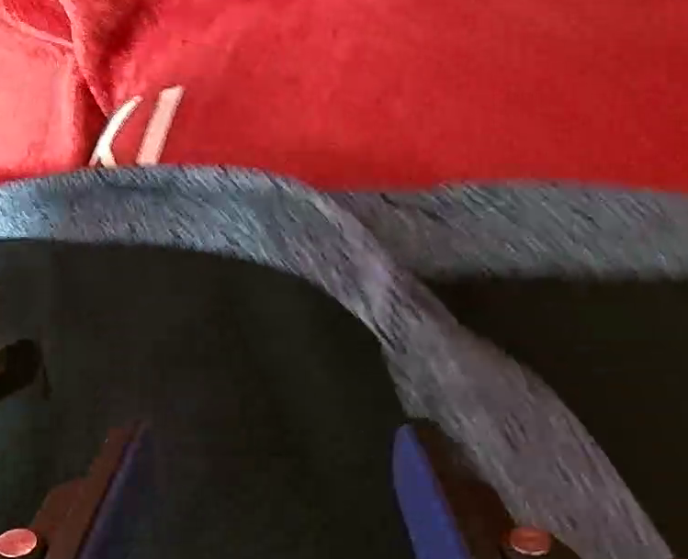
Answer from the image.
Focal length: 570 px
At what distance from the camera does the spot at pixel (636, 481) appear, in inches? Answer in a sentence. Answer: The camera is separated from the spot at pixel (636, 481) by 5.5 inches.
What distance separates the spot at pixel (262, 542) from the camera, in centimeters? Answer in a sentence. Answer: Seen from the camera, the spot at pixel (262, 542) lies at a depth of 17.5 centimeters.
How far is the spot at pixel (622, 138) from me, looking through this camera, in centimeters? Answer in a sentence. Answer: The spot at pixel (622, 138) appears at a camera distance of 17.8 centimeters.
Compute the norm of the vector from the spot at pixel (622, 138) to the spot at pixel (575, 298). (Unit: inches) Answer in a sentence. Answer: As the crow flies, the spot at pixel (622, 138) to the spot at pixel (575, 298) is 2.6 inches.
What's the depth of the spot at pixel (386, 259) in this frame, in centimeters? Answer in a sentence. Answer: From the lens, the spot at pixel (386, 259) is about 17.0 centimeters away.
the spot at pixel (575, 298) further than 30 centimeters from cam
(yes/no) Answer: no
